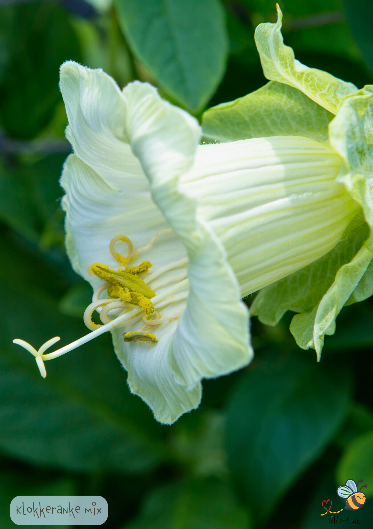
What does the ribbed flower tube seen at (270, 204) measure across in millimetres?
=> about 29 millimetres
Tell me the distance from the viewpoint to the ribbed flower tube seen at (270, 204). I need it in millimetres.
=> about 121 millimetres
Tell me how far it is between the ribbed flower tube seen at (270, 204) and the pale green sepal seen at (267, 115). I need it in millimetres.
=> about 25 millimetres
